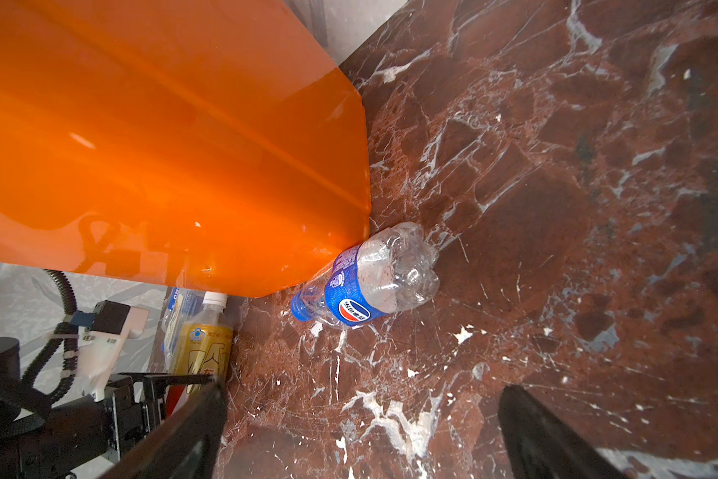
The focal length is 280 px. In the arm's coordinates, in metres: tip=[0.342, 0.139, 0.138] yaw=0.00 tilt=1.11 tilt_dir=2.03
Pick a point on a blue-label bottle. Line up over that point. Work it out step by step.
Blue-label bottle: pixel (367, 282)
Going straight down, the gripper lands at: (489, 391)
Gap right in the image ~ -0.058 m
Gap up in the image ~ 0.068 m
Image right, in the arm's axes = (cos(yaw), sin(yaw)) = (cos(0.00), sin(0.00)) = (1.000, 0.000)
Image up, in the arm's axes = (-sin(yaw), cos(yaw)) = (0.000, 1.000)
Move = gap right * image right + gap up * image up = -0.058 * (1.000, 0.000) + 0.068 * (0.000, 1.000) = (-0.058, 0.068) m
Goal = tip + move = (0.342, 0.139) + (-0.058, 0.068) = (0.284, 0.207) m
Distance to move = sqrt((-0.058)**2 + 0.068**2) = 0.089 m
Lined up before the move (within 0.02 m)? 0.089 >= 0.02, so no
